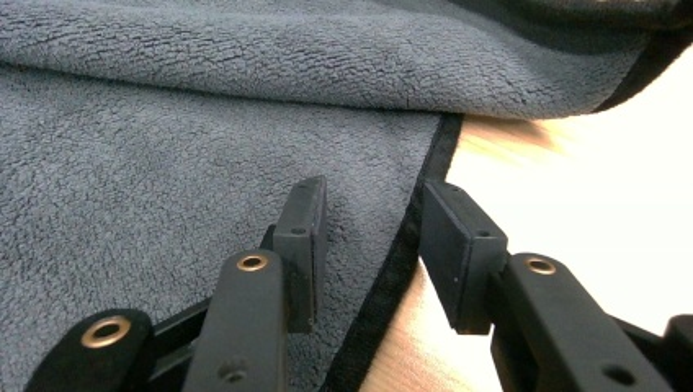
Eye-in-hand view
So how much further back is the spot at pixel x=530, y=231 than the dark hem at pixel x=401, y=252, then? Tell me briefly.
By about 21 millimeters.

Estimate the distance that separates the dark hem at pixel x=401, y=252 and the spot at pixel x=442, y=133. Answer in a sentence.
It's about 60 millimeters.

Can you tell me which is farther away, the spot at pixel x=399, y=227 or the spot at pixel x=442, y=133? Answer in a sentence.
It would be the spot at pixel x=442, y=133.

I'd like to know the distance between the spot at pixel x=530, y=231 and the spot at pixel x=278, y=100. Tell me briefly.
Looks like 116 millimeters.

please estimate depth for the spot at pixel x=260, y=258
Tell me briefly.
72 millimeters.

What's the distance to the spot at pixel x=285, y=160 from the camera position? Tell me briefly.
About 131 millimeters.

